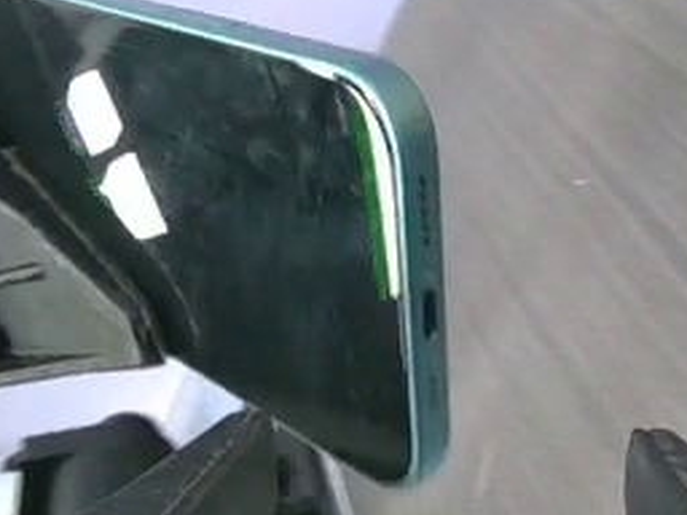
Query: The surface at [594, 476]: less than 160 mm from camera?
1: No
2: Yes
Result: 1
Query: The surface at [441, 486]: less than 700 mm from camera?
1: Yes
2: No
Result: 1
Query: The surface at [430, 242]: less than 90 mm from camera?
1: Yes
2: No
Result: 2
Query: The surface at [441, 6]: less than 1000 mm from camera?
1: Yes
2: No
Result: 1
